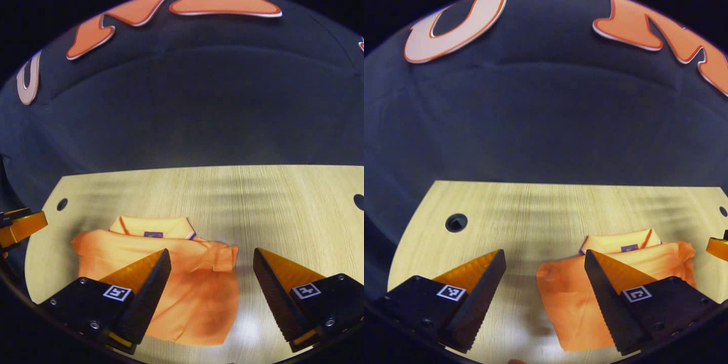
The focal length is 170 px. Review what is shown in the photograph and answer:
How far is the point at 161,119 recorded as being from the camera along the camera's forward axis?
0.292 m

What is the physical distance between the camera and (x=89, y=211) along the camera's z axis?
15.05 inches

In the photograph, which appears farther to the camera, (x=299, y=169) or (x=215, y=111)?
(x=299, y=169)

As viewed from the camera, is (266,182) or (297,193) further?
(266,182)

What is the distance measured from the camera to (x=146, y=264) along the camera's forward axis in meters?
0.116

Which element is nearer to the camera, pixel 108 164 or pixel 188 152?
pixel 188 152

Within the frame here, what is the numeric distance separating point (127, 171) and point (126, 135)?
16.0 centimetres

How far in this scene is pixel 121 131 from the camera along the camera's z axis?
12.94 inches

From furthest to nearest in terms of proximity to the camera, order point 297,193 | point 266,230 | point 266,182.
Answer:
1. point 266,182
2. point 297,193
3. point 266,230

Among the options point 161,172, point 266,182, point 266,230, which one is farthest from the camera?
point 161,172

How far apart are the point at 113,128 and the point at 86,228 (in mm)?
271

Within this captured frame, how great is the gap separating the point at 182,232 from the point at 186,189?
0.411ft

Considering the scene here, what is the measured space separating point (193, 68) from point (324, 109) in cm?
24.3

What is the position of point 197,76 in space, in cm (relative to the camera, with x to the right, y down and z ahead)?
(1.5, -18.1, 20.0)

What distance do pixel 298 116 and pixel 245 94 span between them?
11.2 cm

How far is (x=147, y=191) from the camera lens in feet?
1.284

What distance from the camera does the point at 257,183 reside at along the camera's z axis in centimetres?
33.2

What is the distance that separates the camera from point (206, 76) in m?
0.196

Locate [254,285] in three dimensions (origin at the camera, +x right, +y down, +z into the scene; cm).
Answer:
(9.9, 17.5, 17.7)

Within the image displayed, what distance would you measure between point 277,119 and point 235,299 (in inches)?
13.72

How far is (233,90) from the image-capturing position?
210mm

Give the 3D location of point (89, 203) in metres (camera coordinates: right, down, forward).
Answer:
(-0.265, 0.065, 0.405)

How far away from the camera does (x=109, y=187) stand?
43.9cm
